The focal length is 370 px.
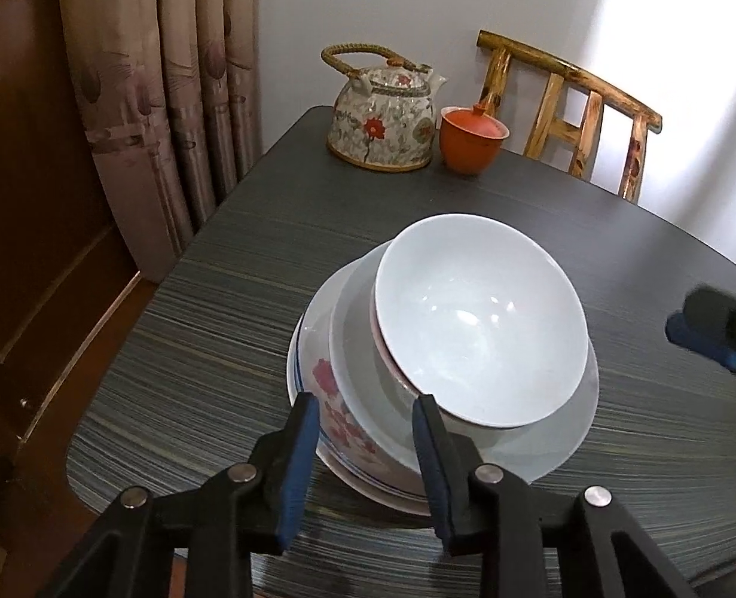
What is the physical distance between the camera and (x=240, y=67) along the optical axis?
660mm

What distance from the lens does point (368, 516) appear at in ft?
0.597

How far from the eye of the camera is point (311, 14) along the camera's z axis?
58.7 cm

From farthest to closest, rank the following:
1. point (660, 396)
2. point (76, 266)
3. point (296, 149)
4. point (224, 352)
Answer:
point (76, 266), point (296, 149), point (660, 396), point (224, 352)

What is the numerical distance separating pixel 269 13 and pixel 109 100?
1.278 ft

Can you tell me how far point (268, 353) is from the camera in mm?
241

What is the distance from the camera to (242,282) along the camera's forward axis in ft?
0.908

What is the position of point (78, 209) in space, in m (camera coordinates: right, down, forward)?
(-0.620, -0.196, 0.587)

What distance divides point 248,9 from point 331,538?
2.904 feet

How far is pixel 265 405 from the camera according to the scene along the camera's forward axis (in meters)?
0.218

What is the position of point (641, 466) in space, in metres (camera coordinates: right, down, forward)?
(0.224, 0.136, 0.214)

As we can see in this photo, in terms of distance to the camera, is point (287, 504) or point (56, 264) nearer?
point (287, 504)

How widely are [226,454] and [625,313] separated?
39.2cm

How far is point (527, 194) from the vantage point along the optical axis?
43.5cm

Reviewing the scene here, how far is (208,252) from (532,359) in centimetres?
26.2

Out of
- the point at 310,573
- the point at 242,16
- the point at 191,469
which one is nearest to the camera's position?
the point at 310,573

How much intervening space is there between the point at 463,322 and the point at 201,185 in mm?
739

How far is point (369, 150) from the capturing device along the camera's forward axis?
390 mm

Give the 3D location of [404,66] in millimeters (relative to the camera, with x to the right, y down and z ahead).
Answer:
(47, -297, 398)

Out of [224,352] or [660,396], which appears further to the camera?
[660,396]

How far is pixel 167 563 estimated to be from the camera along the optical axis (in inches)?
2.21

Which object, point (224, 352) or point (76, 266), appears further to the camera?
point (76, 266)

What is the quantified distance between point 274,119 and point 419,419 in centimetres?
88.0
